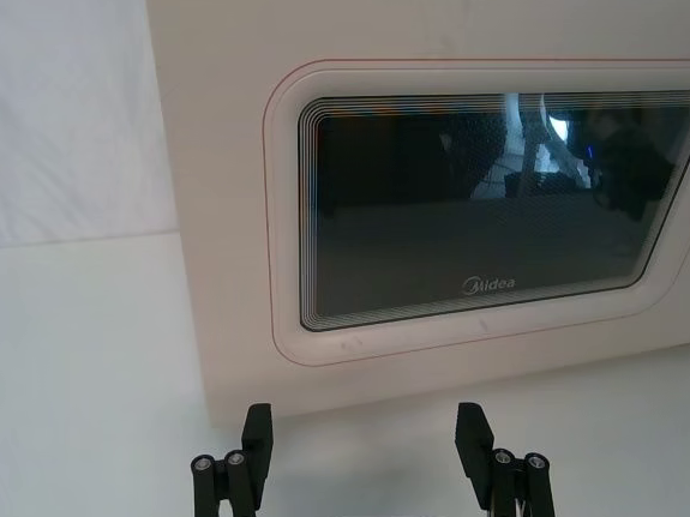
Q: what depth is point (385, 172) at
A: around 22.2 centimetres
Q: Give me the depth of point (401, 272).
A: around 25.7 centimetres
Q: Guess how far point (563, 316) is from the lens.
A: around 30.6 centimetres
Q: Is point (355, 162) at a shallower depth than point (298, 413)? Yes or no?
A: yes
